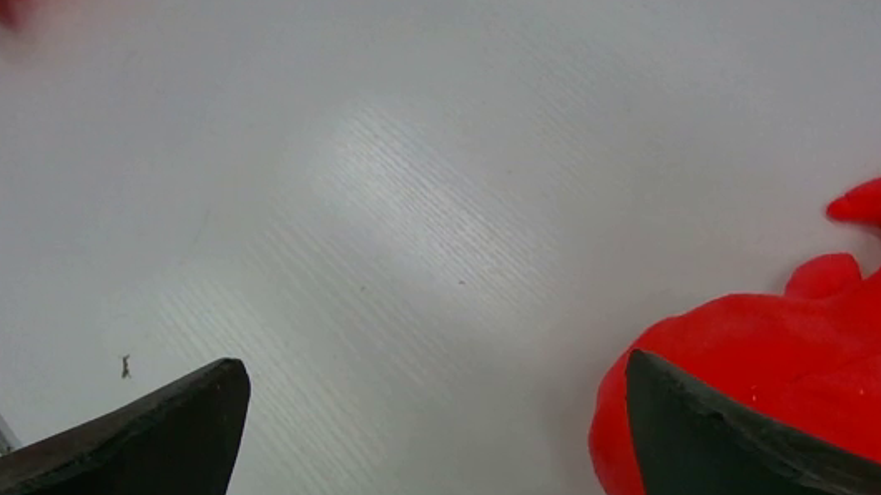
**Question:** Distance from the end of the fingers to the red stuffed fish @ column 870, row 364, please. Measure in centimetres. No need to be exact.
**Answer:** 15 centimetres.

